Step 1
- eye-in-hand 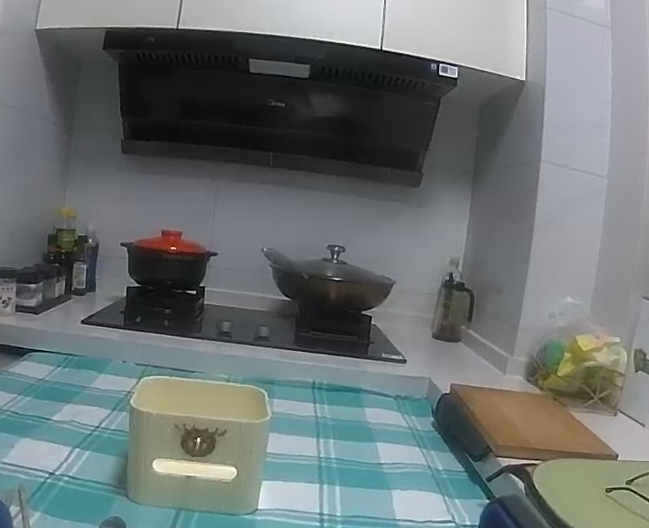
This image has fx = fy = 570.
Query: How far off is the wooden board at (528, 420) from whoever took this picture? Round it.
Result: approximately 0.9 m
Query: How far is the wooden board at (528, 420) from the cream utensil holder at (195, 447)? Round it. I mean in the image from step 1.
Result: approximately 0.6 m
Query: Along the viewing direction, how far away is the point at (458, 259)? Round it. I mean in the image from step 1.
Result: approximately 1.8 m
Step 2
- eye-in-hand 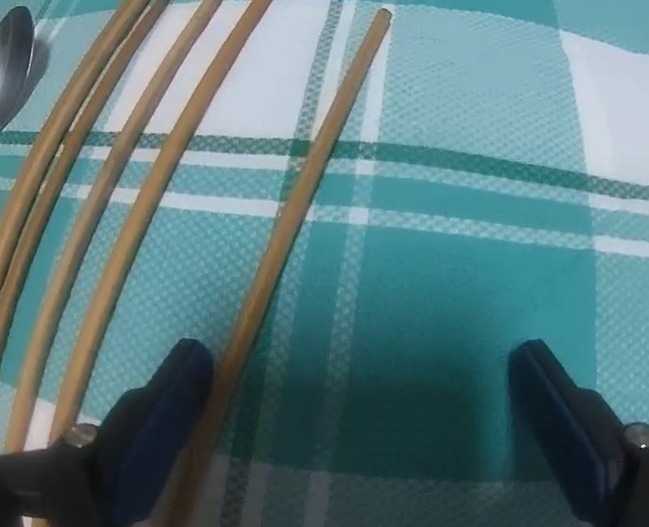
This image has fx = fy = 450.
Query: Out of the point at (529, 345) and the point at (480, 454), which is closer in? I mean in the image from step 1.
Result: the point at (480, 454)
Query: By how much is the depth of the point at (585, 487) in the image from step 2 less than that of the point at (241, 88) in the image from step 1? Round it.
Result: 1.4 m
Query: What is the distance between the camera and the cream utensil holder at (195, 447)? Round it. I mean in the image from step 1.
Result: approximately 0.6 m
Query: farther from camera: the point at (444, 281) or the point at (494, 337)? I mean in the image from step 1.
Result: the point at (444, 281)
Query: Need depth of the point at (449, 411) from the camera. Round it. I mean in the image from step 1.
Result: approximately 1.0 m
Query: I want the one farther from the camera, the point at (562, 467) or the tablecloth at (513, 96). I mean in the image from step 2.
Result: the tablecloth at (513, 96)
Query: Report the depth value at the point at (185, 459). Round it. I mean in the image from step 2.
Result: approximately 0.1 m
